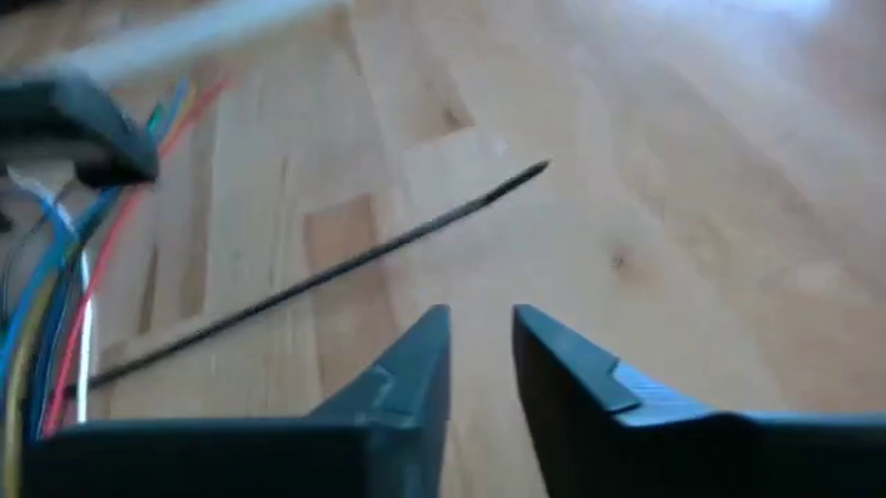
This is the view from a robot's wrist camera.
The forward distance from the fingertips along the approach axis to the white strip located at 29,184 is 15.1 cm.
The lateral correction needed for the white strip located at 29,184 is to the left.
